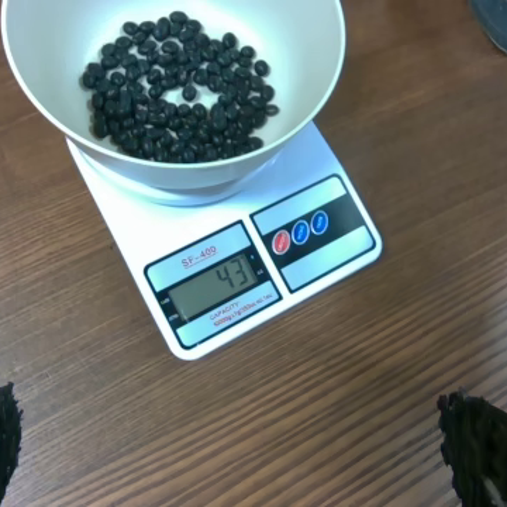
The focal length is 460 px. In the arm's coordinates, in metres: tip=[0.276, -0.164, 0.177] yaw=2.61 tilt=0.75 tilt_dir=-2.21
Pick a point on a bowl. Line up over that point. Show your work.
Bowl: pixel (58, 30)
Spot straight below the gripper: (210, 400)
Error right in the picture ≈ -0.090 m
Error up in the picture ≈ 0.195 m
Picture right, in the arm's axes = (cos(yaw), sin(yaw)) = (cos(2.61), sin(2.61)) = (-0.862, 0.507)
Picture up, in the arm's axes = (-sin(yaw), cos(yaw)) = (-0.507, -0.862)
Move = error right * picture right + error up * picture up = -0.090 * (-0.862, 0.507) + 0.195 * (-0.507, -0.862) = (-0.021, -0.214) m
Target = tip + move = (0.276, -0.164) + (-0.021, -0.214) = (0.255, -0.378) m
Distance to move = sqrt((-0.021)^2 + (-0.214)^2) = 0.215 m
Lined up before the move (within 0.02 m)? 0.215 >= 0.02, so no
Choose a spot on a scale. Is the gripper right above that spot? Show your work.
Scale: pixel (238, 247)
Spot straight below the gripper: (210, 400)
Error right in the picture ≈ 0.015 m
Error up in the picture ≈ 0.090 m
Picture right, in the arm's axes = (cos(yaw), sin(yaw)) = (cos(2.61), sin(2.61)) = (-0.862, 0.507)
Picture up, in the arm's axes = (-sin(yaw), cos(yaw)) = (-0.507, -0.862)
Move = error right * picture right + error up * picture up = 0.015 * (-0.862, 0.507) + 0.090 * (-0.507, -0.862) = (-0.059, -0.070) m
Target = tip + move = (0.276, -0.164) + (-0.059, -0.070) = (0.217, -0.234) m
Distance to move = sqrt((-0.059)^2 + (-0.070)^2) = 0.092 m
Lined up (within 0.02 m)? 0.092 >= 0.02, so no
